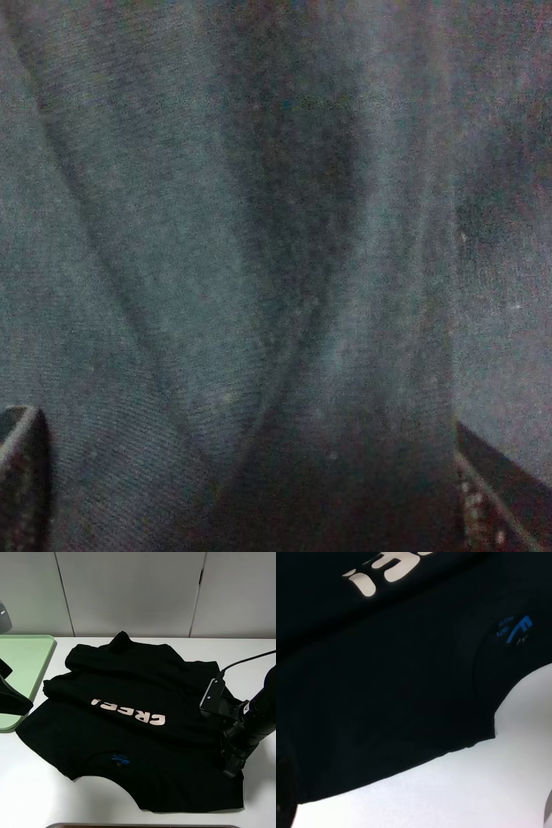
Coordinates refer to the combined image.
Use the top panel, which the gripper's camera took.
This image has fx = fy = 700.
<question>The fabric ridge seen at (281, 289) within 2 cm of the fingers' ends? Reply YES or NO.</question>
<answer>NO.</answer>
